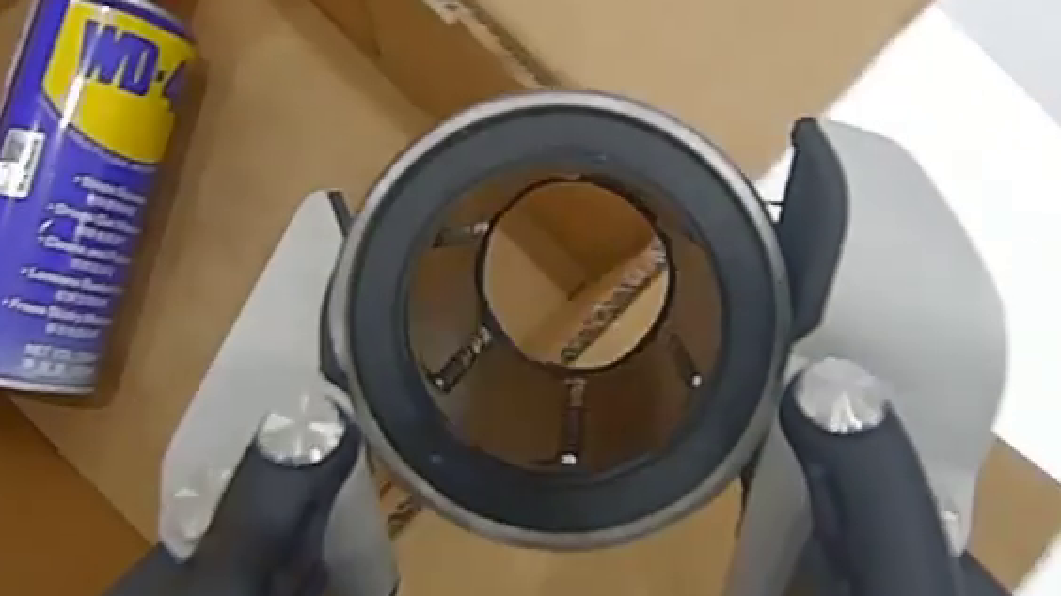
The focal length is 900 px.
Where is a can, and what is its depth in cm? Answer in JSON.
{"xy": [47, 237], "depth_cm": 33.8}
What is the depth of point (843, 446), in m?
0.08
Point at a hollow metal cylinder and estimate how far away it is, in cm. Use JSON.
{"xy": [523, 429], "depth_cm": 11.0}
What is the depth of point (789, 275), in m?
0.10
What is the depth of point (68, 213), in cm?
34.2
